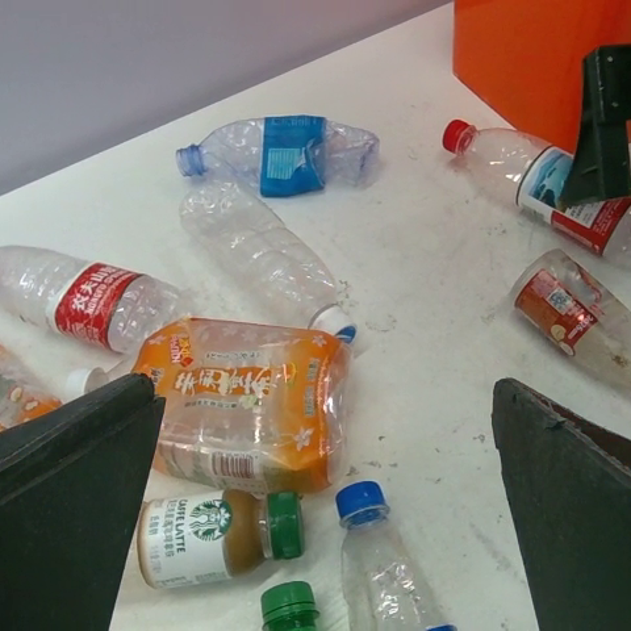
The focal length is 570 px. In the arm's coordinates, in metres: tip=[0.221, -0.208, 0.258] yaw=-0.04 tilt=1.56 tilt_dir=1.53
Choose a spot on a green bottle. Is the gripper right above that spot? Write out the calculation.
Green bottle: at (288, 604)
Going straight down, the gripper lands at: (351, 594)
Gap right in the image ≈ -0.034 m
Gap up in the image ≈ -0.007 m
Image right, in the arm's axes = (cos(yaw), sin(yaw)) = (cos(-0.04), sin(-0.04)) = (0.999, -0.040)
Image up, in the arm's axes = (-sin(yaw), cos(yaw)) = (0.040, 0.999)
Move = gap right × image right + gap up × image up = -0.034 × (0.999, -0.040) + (-0.007) × (0.040, 0.999) = (-0.034, -0.006) m
Goal = tip + move = (0.221, -0.208) + (-0.034, -0.006) = (0.187, -0.214) m
Length of the move = √((-0.034)² + (-0.006)²) = 0.035 m
Lined up (within 0.02 m)? 0.035 ≥ 0.02, so no
